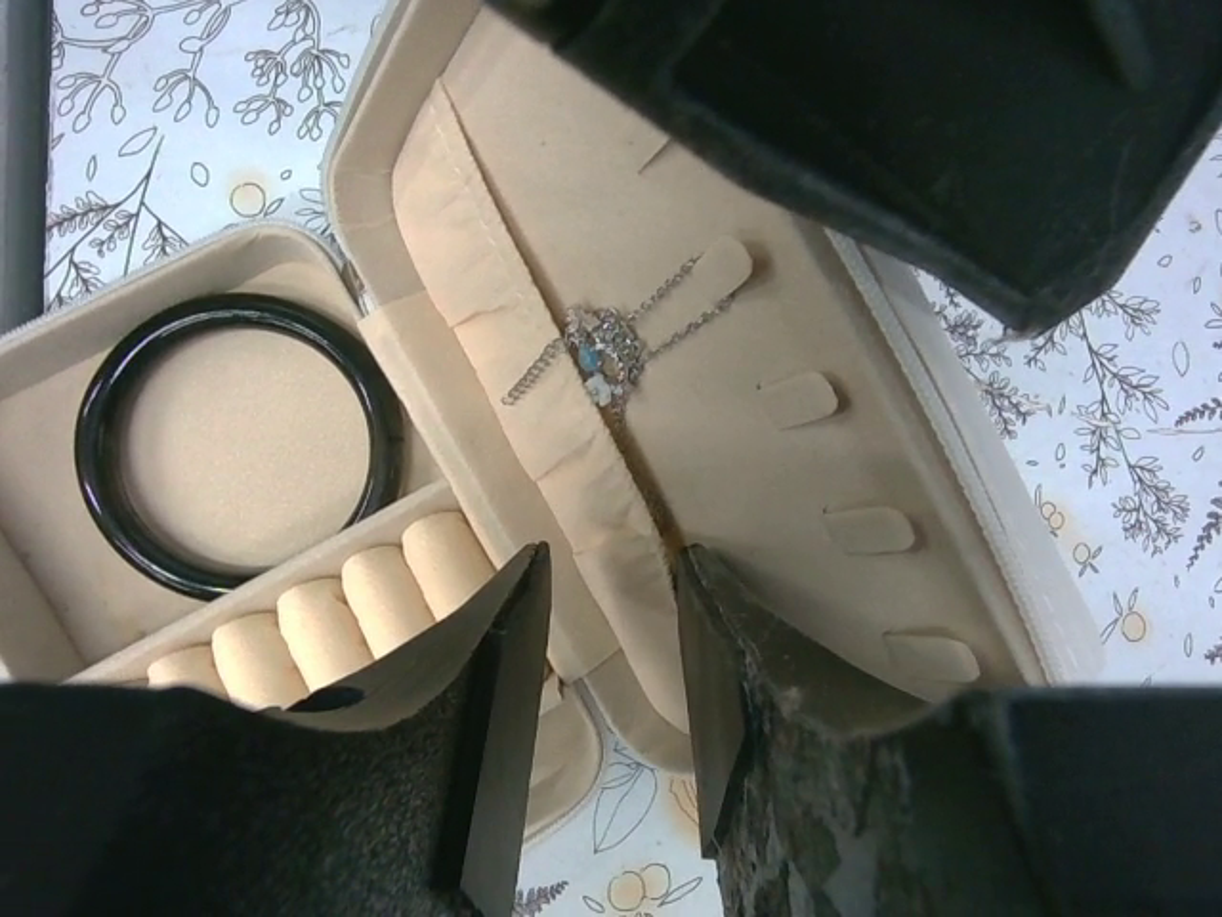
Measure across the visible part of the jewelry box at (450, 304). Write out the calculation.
Physical span ≈ 17.5 cm
Opposite edges: (375, 39), (588, 791)
Span in the image = √((588 − 375)² + (791 − 39)²) = 782 px
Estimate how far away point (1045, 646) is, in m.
0.095
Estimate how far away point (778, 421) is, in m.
0.113
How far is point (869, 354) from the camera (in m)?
0.096
